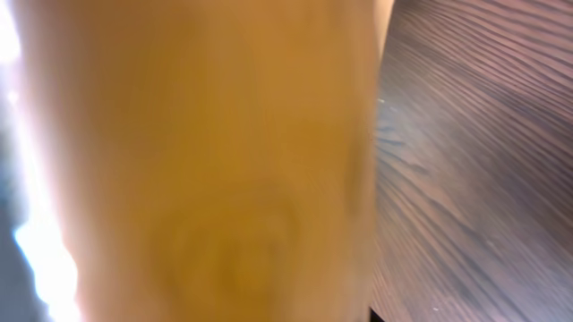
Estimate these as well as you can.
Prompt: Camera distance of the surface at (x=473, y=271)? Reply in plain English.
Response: In camera coordinates, the surface at (x=473, y=271) has a depth of 0.204 m.

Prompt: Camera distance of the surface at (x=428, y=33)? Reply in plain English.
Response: In camera coordinates, the surface at (x=428, y=33) has a depth of 0.271 m.

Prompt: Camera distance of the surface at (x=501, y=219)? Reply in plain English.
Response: In camera coordinates, the surface at (x=501, y=219) has a depth of 0.187 m.

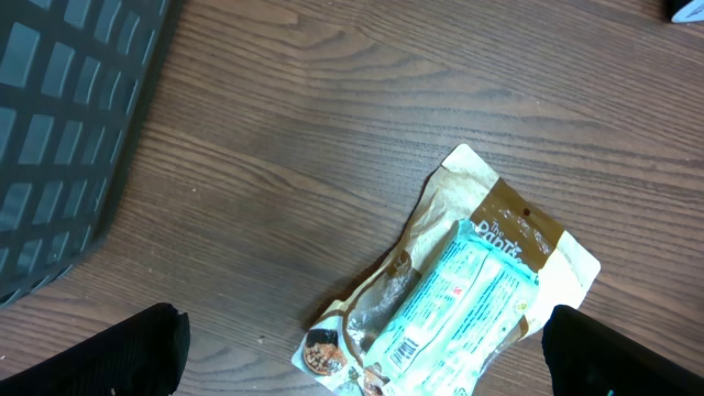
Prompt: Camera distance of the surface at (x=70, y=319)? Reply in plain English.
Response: In camera coordinates, the surface at (x=70, y=319) has a depth of 0.302 m.

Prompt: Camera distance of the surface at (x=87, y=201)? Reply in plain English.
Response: In camera coordinates, the surface at (x=87, y=201) has a depth of 0.236 m.

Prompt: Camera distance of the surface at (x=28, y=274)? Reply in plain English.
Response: In camera coordinates, the surface at (x=28, y=274) has a depth of 0.204 m.

